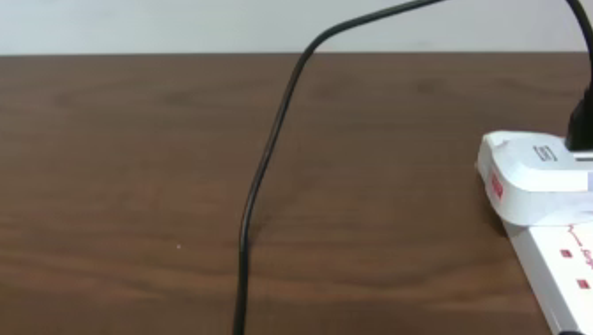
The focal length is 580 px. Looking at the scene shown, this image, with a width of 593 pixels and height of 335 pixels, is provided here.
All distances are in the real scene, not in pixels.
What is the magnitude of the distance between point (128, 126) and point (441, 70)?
288mm

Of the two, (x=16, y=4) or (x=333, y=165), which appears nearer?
(x=333, y=165)

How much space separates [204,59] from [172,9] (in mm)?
61

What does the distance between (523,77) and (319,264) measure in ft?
0.994

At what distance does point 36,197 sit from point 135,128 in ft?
0.353

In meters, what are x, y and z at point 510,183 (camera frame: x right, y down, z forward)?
(0.115, 0.009, 0.322)

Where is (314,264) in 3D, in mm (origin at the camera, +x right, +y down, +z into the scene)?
(10, 56, 332)

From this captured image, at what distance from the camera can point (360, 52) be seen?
23.77 inches

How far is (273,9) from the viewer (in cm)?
58.1

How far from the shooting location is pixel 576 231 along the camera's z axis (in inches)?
12.42

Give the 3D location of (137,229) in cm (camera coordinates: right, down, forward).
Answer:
(-10.2, 4.0, 35.9)

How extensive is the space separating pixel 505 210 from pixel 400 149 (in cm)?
11.3

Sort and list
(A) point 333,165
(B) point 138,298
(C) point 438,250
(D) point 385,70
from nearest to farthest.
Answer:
(B) point 138,298
(C) point 438,250
(A) point 333,165
(D) point 385,70

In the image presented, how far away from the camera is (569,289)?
0.940ft

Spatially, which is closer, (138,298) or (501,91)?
(138,298)

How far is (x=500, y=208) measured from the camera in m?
0.337

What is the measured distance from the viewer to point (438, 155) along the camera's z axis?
42.6 centimetres

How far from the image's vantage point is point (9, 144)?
0.448 meters

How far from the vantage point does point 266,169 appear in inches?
16.30

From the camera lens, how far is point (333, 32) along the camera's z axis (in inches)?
22.30

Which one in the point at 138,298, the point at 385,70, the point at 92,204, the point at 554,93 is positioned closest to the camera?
the point at 138,298

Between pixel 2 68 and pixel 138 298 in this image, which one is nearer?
pixel 138 298
